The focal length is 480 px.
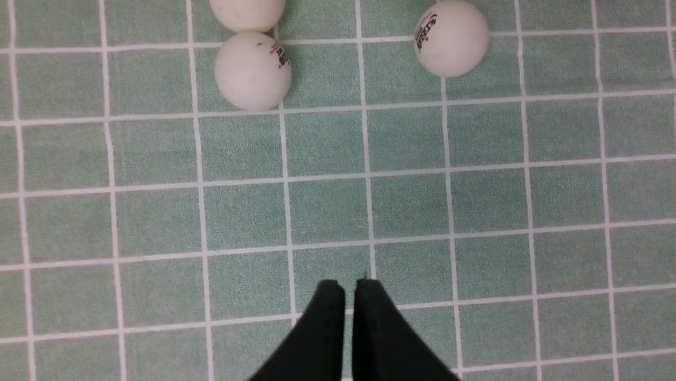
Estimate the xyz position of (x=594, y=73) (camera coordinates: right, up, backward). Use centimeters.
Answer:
(15.2, 7.4, -28.8)

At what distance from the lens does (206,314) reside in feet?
0.879

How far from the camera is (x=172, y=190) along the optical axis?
267mm

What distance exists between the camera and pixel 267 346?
27.0 centimetres

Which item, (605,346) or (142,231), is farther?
(605,346)

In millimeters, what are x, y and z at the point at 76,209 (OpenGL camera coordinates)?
(-145, -7, -263)

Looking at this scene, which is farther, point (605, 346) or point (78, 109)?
point (605, 346)

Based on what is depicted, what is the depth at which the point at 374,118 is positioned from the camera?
10.90 inches

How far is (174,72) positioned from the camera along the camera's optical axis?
0.268 m

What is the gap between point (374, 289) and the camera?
10.8 cm

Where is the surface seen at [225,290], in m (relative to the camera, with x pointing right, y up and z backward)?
(-0.065, -0.053, -0.269)

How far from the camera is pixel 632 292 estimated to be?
288mm

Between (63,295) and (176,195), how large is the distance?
8.1 centimetres

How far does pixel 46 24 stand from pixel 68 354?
0.594 feet

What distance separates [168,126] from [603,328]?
28.0 cm

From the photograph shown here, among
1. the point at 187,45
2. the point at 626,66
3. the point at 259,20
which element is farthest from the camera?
the point at 626,66

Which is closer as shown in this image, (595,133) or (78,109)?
(78,109)

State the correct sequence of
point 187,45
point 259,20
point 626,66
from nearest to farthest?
point 259,20
point 187,45
point 626,66

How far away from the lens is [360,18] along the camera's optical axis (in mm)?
277

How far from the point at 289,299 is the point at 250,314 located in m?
0.023

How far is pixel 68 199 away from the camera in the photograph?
0.263 m

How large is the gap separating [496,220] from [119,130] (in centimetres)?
22.1

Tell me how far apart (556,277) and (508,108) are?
0.341ft
